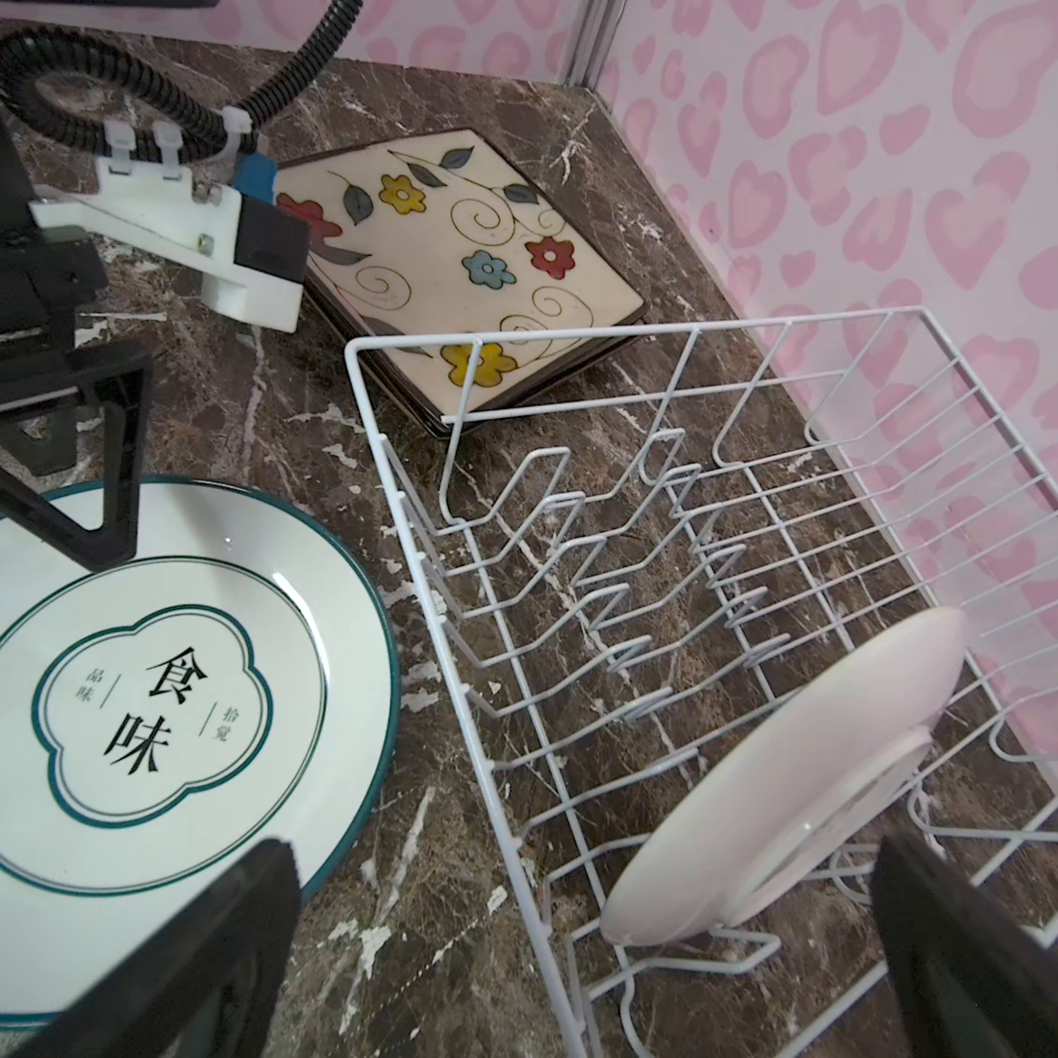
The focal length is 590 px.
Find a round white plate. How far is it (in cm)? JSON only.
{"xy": [795, 769], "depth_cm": 19.5}
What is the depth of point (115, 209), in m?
0.204
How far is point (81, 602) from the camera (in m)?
0.265
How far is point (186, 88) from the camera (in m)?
0.449
